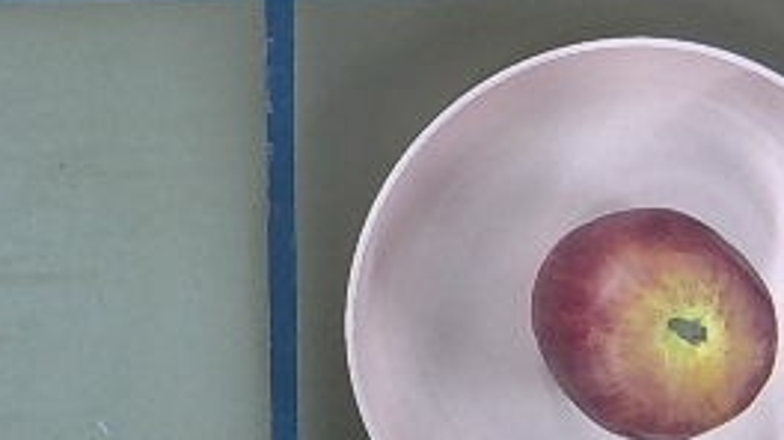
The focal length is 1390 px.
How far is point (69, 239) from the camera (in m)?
0.499
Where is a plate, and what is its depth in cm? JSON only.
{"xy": [452, 376], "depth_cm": 50.2}
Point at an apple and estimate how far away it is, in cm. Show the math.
Location: (654, 322)
Edges: (564, 237), (739, 411)
Span in pixels = √((739 − 564)² + (411 − 237)²) = 247 px
True span ≈ 7.8 cm
Depth = focal length × true span / span in pixels = 1390 × 7.8 / 247 = 43.9 cm
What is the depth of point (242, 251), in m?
0.501
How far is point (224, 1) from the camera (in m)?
0.490
